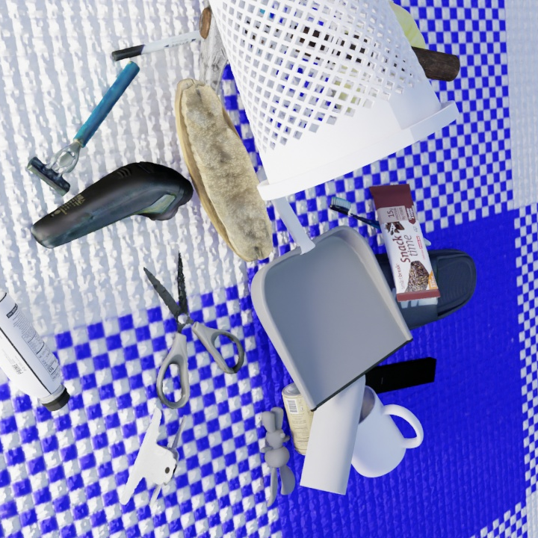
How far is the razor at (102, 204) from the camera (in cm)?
64.0
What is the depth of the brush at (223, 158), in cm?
66.5
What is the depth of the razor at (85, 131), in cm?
62.8
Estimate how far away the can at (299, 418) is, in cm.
81.4
